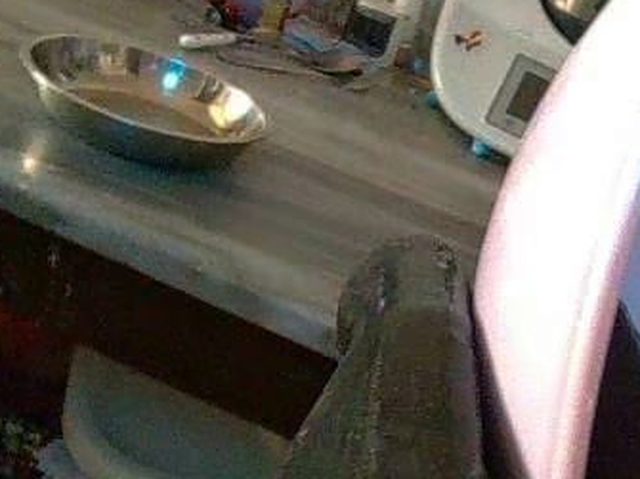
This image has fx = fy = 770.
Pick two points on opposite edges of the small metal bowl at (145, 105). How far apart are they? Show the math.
Real span: about 12.6 cm
Opposite edges: (36, 79), (262, 134)
Apparent span = sqrt((262 - 36)^2 + (134 - 79)^2) = 233 px
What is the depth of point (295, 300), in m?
0.364
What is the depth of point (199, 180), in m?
0.433
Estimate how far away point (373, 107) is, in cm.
76.4
